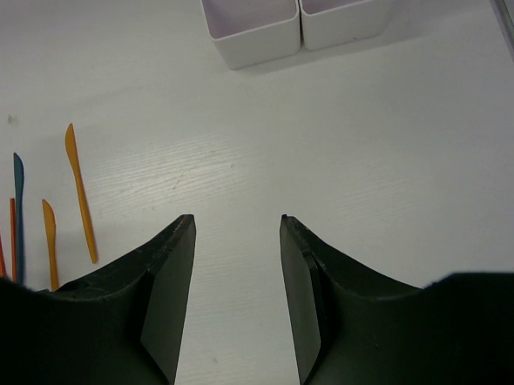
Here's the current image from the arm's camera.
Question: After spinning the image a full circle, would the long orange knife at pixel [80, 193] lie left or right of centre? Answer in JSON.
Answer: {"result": "left"}

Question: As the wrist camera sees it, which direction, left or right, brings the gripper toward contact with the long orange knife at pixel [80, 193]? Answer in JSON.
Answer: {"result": "left"}

